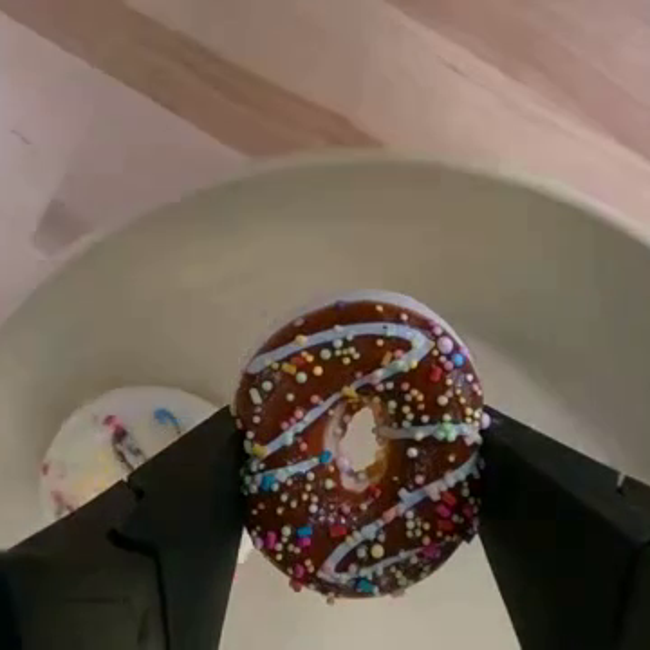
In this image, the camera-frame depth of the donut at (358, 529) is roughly 88 mm.
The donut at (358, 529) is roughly 37 mm across.
